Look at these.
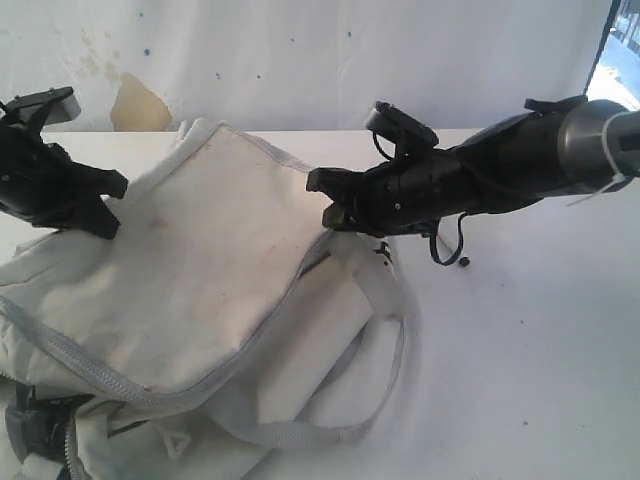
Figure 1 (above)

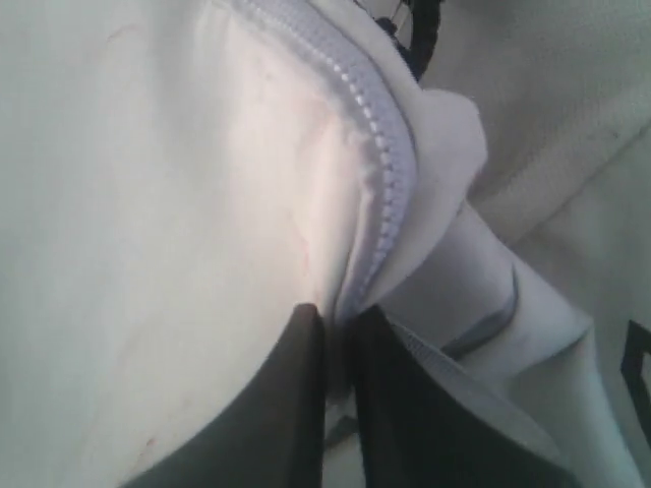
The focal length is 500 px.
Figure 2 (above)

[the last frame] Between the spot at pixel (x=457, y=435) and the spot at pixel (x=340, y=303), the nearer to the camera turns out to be the spot at pixel (x=457, y=435).
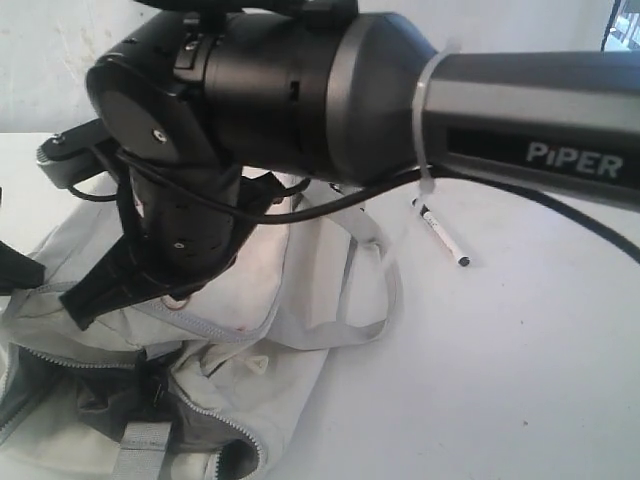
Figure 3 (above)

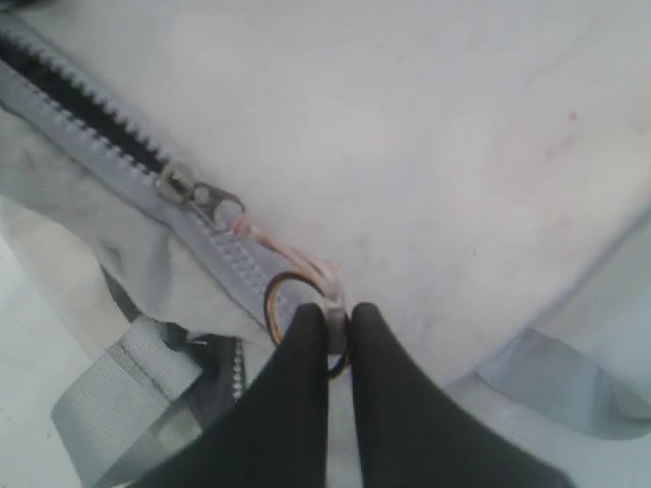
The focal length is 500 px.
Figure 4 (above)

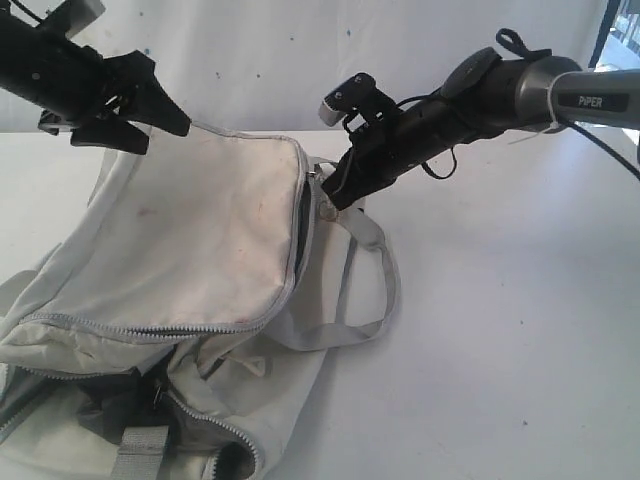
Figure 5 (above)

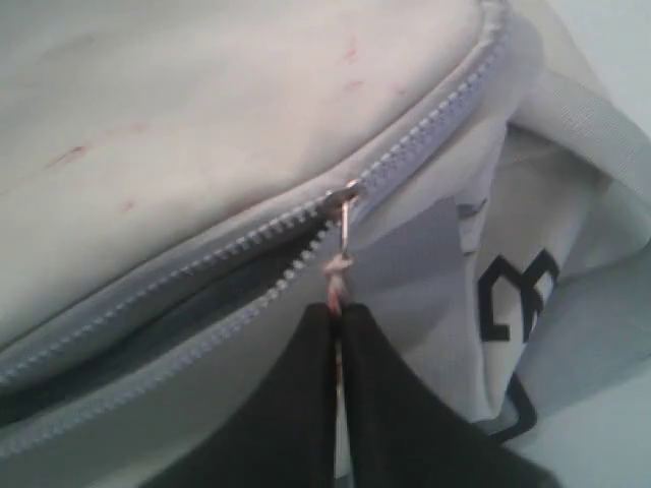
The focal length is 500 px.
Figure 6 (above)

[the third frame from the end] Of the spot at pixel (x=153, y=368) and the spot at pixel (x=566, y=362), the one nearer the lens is the spot at pixel (x=153, y=368).
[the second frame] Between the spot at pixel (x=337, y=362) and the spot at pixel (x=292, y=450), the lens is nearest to the spot at pixel (x=292, y=450).
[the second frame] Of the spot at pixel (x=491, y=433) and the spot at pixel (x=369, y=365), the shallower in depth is the spot at pixel (x=491, y=433).
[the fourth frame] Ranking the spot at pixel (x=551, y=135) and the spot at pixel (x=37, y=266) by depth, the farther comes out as the spot at pixel (x=37, y=266).
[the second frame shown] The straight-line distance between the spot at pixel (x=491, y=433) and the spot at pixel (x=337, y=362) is four centimetres.
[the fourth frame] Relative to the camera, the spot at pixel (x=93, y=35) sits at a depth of twenty-one centimetres.
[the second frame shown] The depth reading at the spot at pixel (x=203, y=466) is six centimetres.
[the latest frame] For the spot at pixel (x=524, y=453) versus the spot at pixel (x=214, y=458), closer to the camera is the spot at pixel (x=214, y=458).
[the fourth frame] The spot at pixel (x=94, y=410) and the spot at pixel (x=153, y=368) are three centimetres apart.
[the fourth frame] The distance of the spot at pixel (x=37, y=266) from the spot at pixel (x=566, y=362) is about twenty-nine centimetres.
